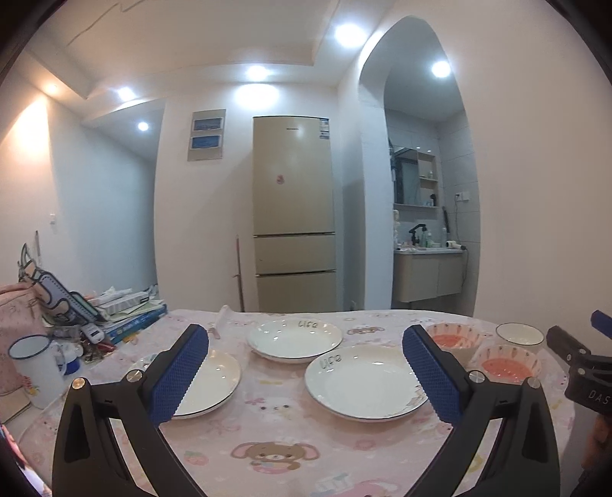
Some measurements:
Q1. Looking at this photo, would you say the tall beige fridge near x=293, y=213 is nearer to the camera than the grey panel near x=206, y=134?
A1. yep

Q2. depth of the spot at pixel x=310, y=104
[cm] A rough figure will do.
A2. 187

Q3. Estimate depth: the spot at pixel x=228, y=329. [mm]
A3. 575

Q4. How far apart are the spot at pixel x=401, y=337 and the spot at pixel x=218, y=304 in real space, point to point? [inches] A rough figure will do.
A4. 66

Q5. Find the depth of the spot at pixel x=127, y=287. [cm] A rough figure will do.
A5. 270

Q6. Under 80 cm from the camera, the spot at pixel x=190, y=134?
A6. nope

